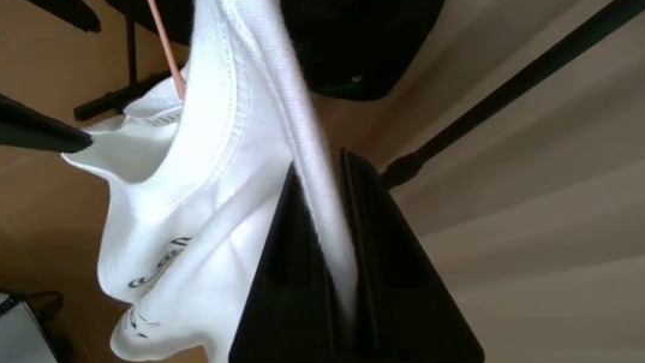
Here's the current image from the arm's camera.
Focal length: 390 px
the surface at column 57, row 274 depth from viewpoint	0.97 m
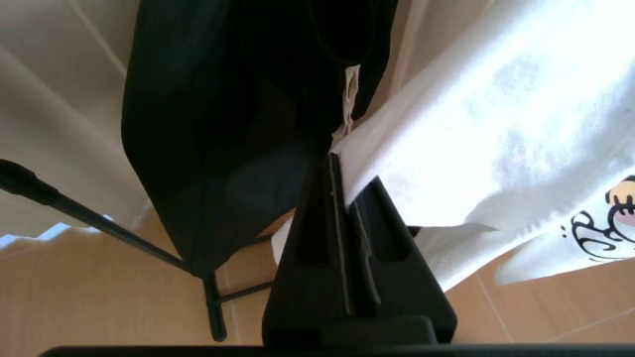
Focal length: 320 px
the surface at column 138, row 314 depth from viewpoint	1.05 m
